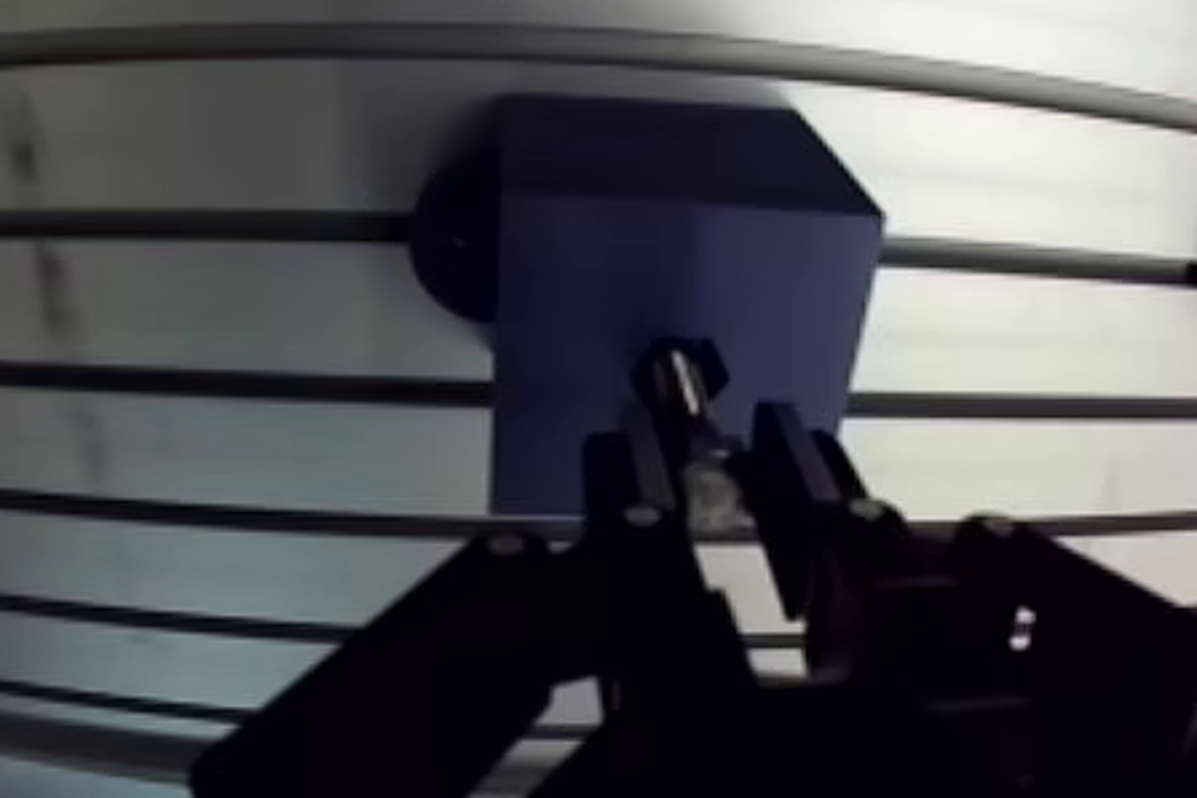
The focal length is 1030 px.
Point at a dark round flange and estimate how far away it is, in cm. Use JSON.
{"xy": [453, 236], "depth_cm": 25.1}
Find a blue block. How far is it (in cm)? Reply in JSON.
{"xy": [673, 274], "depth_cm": 19.4}
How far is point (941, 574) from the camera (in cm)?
11.6
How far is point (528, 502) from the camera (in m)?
0.22
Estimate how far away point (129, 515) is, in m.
0.32
